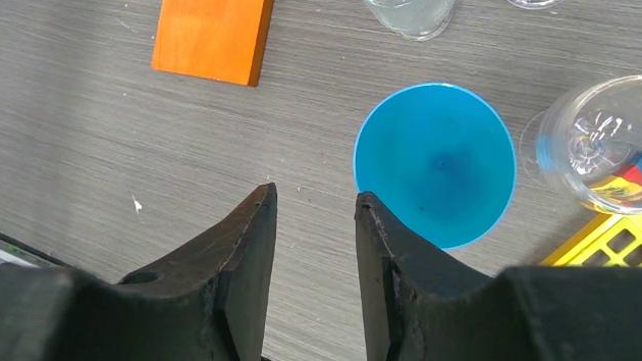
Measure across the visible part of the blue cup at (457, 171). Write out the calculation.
Physical size ≈ 8.4 cm
Edge pixels: (372, 110), (506, 207)
Size in the image = √((506 − 372)² + (207 − 110)²) = 165 px
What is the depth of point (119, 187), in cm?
50.3
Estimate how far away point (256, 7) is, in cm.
42.4
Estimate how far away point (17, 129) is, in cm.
56.2
